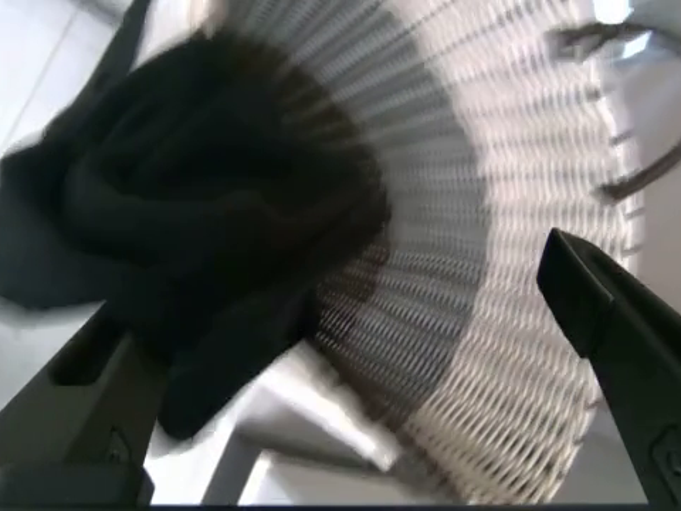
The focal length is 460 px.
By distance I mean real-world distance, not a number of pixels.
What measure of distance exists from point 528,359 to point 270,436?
460mm

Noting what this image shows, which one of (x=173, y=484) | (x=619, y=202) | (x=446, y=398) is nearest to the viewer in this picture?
(x=619, y=202)

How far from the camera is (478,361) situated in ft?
1.589

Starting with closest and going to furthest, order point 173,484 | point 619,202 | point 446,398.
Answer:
point 619,202, point 446,398, point 173,484

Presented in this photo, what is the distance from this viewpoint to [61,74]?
0.537 metres

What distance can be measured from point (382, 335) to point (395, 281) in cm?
7.2

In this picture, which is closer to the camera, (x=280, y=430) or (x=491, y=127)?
(x=491, y=127)

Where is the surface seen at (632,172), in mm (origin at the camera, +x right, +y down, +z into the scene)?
(237, -68, 373)

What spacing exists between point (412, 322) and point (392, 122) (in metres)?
0.236

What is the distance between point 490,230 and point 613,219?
0.418ft

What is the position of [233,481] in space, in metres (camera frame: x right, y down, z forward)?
(-0.165, 0.349, 0.707)

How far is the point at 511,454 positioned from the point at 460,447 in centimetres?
4.7

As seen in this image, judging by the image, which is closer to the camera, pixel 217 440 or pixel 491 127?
pixel 491 127

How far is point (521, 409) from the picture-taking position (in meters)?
0.440

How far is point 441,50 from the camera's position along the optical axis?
416 millimetres

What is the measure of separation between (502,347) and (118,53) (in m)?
0.559

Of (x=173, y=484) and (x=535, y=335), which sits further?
(x=173, y=484)

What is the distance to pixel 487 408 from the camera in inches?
18.21

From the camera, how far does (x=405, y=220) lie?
592mm

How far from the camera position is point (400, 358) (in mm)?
549

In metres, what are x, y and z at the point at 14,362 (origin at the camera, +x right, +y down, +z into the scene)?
(-0.388, 0.128, 0.542)

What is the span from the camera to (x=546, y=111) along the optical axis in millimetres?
392

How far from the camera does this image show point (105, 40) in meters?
0.560
